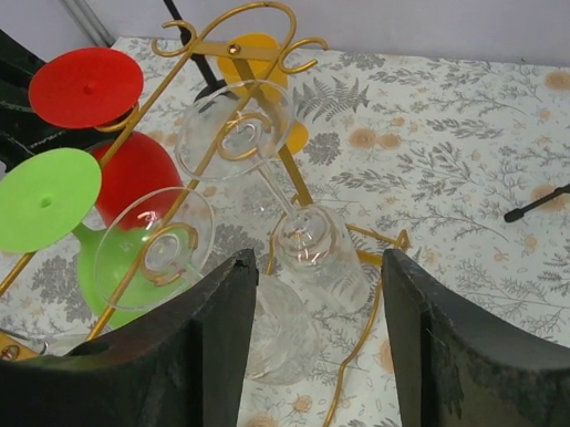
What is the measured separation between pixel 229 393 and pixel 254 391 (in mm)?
463

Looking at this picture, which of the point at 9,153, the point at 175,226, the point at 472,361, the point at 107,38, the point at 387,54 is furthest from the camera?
the point at 107,38

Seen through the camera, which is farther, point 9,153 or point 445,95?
point 445,95

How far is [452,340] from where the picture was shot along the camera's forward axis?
0.246 feet

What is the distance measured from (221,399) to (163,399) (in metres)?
0.04

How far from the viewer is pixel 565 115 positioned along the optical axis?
2.016 feet

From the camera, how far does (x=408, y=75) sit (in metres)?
0.73

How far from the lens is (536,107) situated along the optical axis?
633mm

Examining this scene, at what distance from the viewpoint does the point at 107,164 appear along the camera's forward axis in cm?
38.0

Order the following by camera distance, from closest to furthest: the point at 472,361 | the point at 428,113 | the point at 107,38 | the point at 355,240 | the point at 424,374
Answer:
the point at 472,361
the point at 424,374
the point at 355,240
the point at 428,113
the point at 107,38

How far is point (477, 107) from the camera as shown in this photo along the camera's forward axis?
0.66m

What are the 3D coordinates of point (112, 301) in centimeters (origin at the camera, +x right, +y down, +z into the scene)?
(-8.4, 4.3, 24.1)

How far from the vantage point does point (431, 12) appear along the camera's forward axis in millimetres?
677

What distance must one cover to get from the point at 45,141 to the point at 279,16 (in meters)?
0.54

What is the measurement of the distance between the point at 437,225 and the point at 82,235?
412 millimetres

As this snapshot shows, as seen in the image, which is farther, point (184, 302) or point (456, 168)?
point (456, 168)

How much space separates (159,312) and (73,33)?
1041mm

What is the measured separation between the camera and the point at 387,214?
0.61 m

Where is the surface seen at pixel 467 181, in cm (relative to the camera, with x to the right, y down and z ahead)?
(23.8, -4.1, 60.5)

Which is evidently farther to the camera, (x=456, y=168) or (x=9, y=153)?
(x=456, y=168)

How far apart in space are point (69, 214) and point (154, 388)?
0.25 m

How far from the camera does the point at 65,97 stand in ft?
1.10

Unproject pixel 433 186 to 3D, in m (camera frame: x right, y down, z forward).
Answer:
(0.195, -0.036, 0.616)
